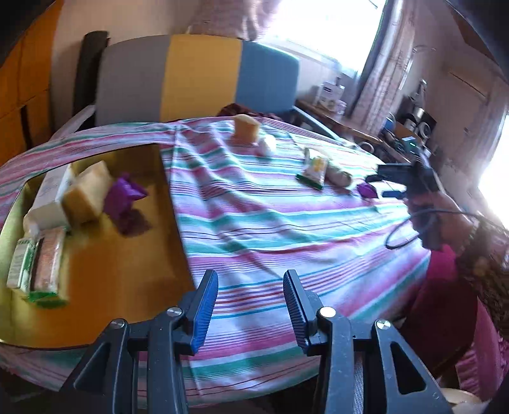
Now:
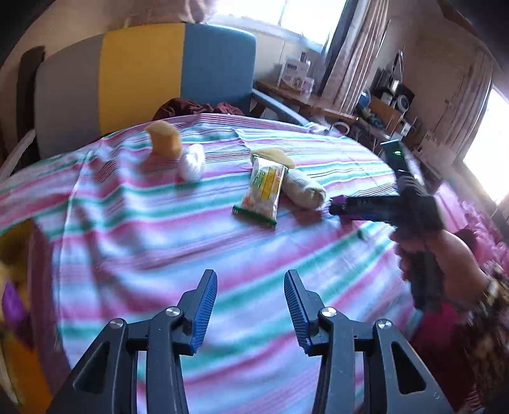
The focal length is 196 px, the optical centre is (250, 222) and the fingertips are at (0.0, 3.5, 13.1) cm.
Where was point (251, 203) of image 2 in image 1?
[308, 173]
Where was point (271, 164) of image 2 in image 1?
[318, 154]
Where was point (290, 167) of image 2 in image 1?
[330, 160]
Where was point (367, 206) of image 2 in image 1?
[387, 169]
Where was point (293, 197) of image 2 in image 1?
[331, 177]
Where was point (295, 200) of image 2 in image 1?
[333, 180]
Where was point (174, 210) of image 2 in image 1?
[258, 169]
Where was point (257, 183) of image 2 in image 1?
[311, 163]
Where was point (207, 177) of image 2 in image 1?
[275, 157]
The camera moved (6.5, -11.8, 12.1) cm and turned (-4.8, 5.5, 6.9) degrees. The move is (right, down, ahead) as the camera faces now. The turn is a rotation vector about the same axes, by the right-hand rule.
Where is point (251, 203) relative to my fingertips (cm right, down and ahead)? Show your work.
Match in image 1: (308, 173)
Lens distortion: too large to triangulate
Depth by eye ≈ 25.5 cm
Right of the camera = (x − centre x) × depth ÷ focal length = (251 − 250) × 25.5 ÷ 196 = 0.1 cm
Down from the camera = (y − centre y) × depth ÷ focal length = (203 − 222) × 25.5 ÷ 196 = -2.5 cm
Offset = (right, down, depth) − fingertips = (0.1, -2.5, 25.5) − (0.0, 3.5, 13.1) = (0.1, -6.0, 12.4) cm
Would closing now pinch that exact spot? no
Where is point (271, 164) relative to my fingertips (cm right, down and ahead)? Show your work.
Match in image 1: (318, 154)
Lens distortion: too large to triangulate
Depth by eye ≈ 28.9 cm
Right of the camera ≈ 3.2 cm
Down from the camera ≈ -8.9 cm
Offset = (right, down, depth) − fingertips = (3.2, -8.9, 28.9) − (0.0, 3.5, 13.1) = (3.2, -12.4, 15.8) cm
Would closing now pinch that exact spot? no
